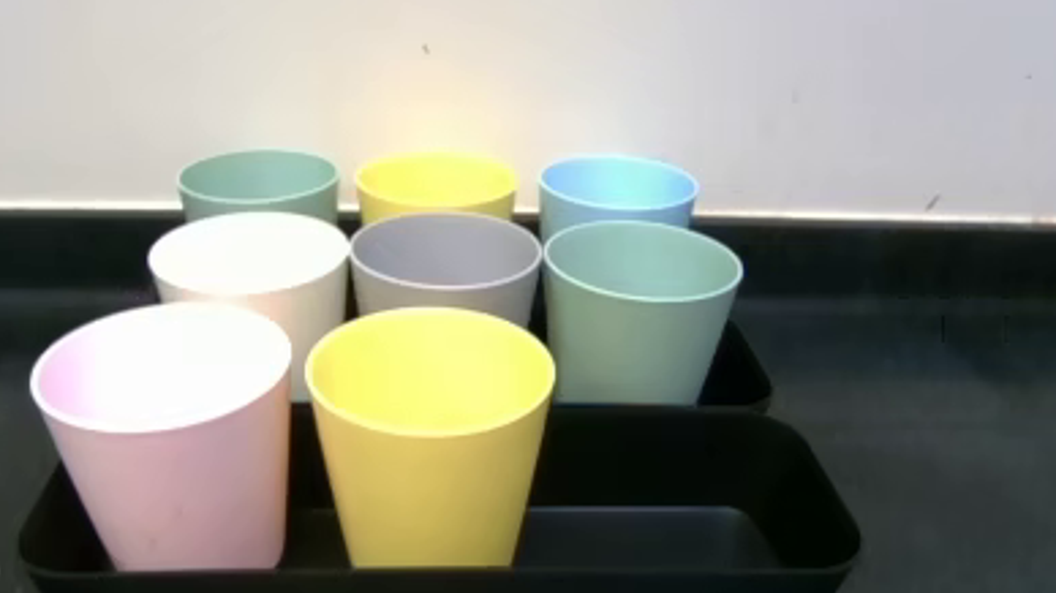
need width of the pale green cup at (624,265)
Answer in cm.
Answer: roughly 6.5 centimetres
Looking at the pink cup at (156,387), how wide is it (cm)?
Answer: roughly 6.6 centimetres
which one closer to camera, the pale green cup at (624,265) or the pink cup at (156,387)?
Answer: the pink cup
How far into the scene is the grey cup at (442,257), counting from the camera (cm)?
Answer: roughly 37.6 centimetres
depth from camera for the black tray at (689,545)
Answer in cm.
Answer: roughly 32.8 centimetres
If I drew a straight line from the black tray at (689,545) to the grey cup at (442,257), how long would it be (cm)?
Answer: roughly 15.6 centimetres
